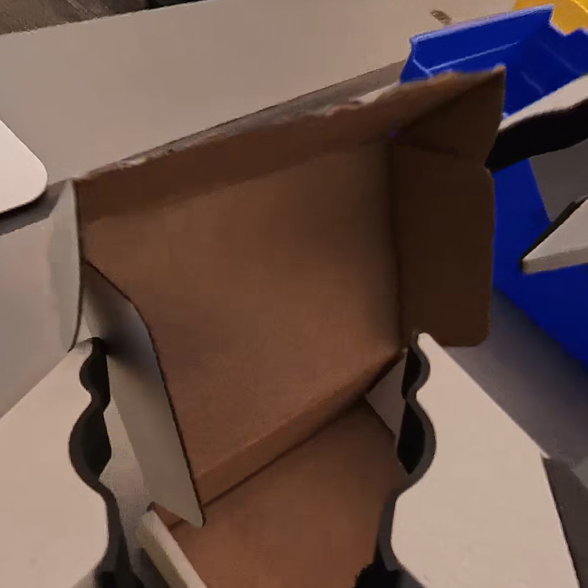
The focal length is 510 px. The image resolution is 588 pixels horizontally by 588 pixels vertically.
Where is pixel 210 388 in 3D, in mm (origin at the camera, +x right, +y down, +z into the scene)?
(-32, 37, 180)

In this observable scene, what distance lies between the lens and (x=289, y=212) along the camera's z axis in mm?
198

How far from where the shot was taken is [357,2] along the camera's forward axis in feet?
2.174

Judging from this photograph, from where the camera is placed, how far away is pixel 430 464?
85 millimetres

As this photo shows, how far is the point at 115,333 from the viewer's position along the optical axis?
0.129 m

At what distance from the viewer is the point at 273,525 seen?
236mm

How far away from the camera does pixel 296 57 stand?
541 millimetres

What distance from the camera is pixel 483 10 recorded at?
0.861 metres

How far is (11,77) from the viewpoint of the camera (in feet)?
1.288

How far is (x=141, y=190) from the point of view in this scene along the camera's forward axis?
0.463ft
